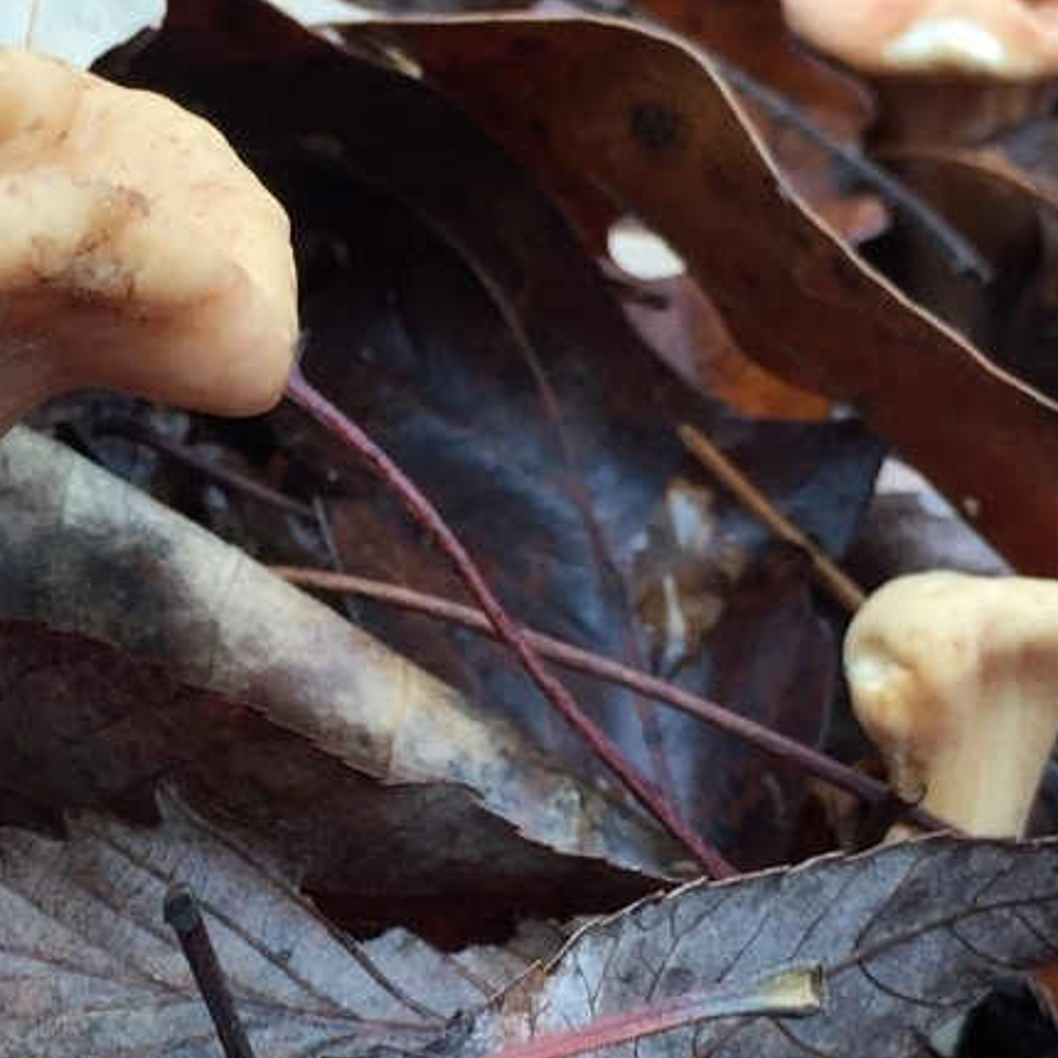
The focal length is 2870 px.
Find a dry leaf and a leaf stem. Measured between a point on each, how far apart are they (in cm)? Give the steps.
Dry leaf: at (225, 776), depth ≈ 14.9 cm
Leaf stem: at (503, 623), depth ≈ 16.2 cm
Gap in the image plane ≈ 1.8 cm
Depth gap = 16.2 − 14.9 = 1.3 cm
Straight-line distance = √(gap in the image plane² + depth gap²) = √(1.8² + 1.3²) = 2.2 cm
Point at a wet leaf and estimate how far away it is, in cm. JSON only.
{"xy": [517, 417], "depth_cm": 18.6}
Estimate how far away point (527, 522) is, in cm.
18.2
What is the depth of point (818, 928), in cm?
14.4
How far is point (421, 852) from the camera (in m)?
0.150
